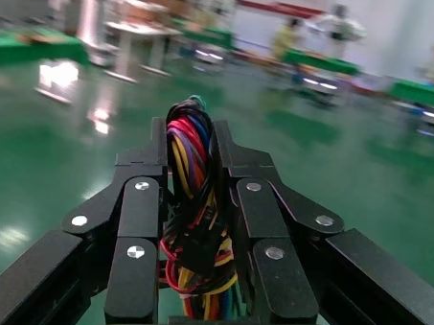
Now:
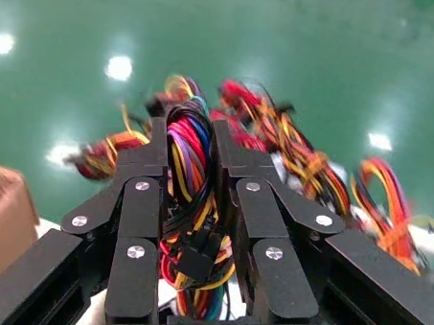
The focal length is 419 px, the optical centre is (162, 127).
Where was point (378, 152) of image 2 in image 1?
out of view
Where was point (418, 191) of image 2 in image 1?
out of view
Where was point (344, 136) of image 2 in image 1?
out of view
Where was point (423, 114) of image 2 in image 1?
out of view
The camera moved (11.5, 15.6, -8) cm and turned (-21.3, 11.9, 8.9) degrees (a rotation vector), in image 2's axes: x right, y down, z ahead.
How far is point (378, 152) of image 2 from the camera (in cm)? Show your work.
Match in image 1: out of view, so can't triangulate
Depth ≈ 187.0 cm
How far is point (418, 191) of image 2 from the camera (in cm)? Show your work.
Match in image 1: out of view, so can't triangulate
Depth ≈ 172.9 cm
